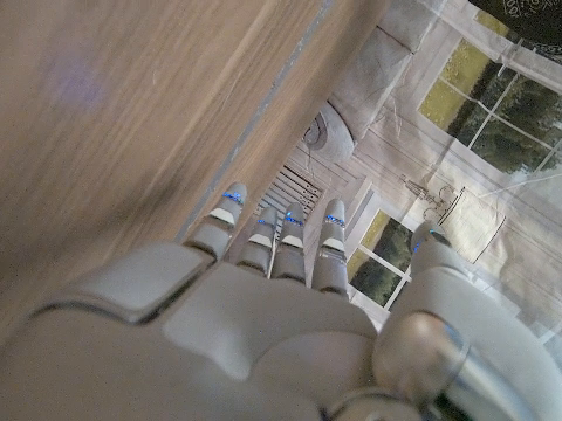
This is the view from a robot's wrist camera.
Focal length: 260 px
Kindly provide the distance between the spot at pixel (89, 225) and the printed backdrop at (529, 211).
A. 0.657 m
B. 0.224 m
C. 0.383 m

A. 0.657 m

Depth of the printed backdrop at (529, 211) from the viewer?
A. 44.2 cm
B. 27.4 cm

A. 44.2 cm

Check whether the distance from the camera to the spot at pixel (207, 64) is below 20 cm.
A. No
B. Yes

B. Yes

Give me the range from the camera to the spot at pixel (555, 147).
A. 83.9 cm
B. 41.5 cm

B. 41.5 cm

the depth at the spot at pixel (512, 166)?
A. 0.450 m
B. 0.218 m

A. 0.450 m

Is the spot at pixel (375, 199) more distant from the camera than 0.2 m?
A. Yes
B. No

A. Yes

